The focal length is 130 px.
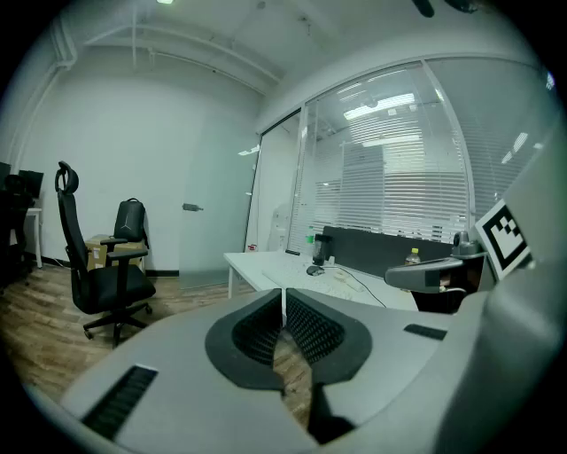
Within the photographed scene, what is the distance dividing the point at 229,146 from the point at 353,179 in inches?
63.70

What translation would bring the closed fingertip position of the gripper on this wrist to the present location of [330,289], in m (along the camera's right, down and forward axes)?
(0.173, 0.194, 0.357)

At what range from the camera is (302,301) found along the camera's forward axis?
87mm

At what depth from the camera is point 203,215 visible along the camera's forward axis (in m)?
1.486

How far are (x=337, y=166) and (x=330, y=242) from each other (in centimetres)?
59.5

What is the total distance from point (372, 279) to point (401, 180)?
604mm

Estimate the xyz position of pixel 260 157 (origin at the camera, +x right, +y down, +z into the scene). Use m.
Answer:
(-0.355, -1.066, 1.969)

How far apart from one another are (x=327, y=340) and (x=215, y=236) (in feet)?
5.877

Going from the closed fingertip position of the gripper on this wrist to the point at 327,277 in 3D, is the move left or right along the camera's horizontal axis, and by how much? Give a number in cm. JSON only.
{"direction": "right", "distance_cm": 21.4}

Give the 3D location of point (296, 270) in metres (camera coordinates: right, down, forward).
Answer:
(0.073, 0.239, 0.685)

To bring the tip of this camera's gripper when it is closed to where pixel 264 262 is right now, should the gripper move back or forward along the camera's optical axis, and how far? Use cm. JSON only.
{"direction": "forward", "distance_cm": 63.1}

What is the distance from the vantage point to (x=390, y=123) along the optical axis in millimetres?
646

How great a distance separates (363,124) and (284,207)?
1762mm

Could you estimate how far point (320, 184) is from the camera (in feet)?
3.474

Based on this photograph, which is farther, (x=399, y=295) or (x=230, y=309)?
(x=399, y=295)

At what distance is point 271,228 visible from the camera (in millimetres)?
2564

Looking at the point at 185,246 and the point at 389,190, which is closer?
the point at 389,190

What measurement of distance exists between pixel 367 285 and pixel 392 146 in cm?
86.5

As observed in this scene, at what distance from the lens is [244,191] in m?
1.831

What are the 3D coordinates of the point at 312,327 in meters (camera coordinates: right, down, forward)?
(0.019, 0.067, 0.074)

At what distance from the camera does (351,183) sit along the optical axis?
2.847 ft

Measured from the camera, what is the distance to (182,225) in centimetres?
132.6

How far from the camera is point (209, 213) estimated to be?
1.532 metres

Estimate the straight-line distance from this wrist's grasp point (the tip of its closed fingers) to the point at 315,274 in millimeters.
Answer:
575

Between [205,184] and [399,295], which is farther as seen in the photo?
[205,184]

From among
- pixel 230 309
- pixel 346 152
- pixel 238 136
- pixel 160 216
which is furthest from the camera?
pixel 238 136

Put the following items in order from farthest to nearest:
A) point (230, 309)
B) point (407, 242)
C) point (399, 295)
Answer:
1. point (407, 242)
2. point (399, 295)
3. point (230, 309)
